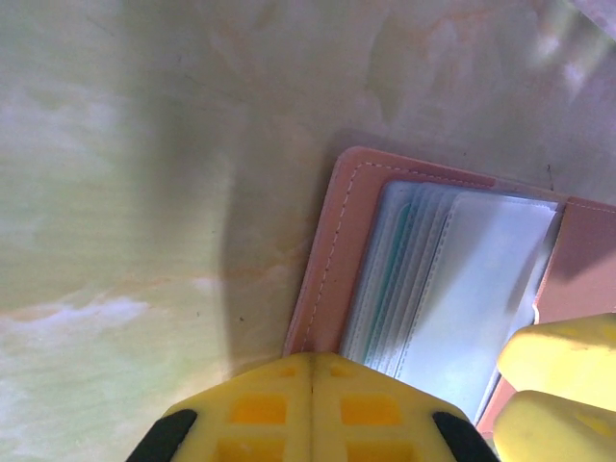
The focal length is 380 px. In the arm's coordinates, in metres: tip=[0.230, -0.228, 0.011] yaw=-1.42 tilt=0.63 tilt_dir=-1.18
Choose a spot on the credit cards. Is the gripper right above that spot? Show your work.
Credit cards: at (397, 264)
Spot straight below the gripper: (312, 348)
Offset right in the image ≈ 0.017 m
Offset up in the image ≈ 0.023 m
Image right, in the arm's axes = (cos(yaw), sin(yaw)) = (cos(-1.42), sin(-1.42)) = (0.150, -0.989)
Image up, in the arm's axes = (-sin(yaw), cos(yaw)) = (0.989, 0.150)
Move = offset right × image right + offset up × image up = 0.017 × (0.150, -0.989) + 0.023 × (0.989, 0.150) = (0.025, -0.013) m
Goal = tip + move = (0.230, -0.228) + (0.025, -0.013) = (0.255, -0.241) m
Distance to move = √(0.025² + (-0.013)²) = 0.028 m
Lined up (within 0.02 m)? 0.028 ≥ 0.02, so no
